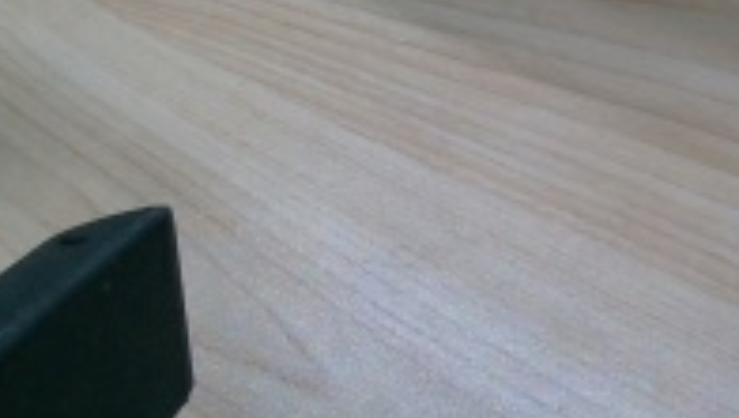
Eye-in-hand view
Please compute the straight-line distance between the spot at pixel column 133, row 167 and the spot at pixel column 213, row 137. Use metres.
0.015 m.

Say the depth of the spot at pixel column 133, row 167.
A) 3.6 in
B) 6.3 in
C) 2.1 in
B

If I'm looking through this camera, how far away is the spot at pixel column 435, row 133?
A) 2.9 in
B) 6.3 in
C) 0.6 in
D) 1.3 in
B

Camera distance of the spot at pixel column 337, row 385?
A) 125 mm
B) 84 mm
A

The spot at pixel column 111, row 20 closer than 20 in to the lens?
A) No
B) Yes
B

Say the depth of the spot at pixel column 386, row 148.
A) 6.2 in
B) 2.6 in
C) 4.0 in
A

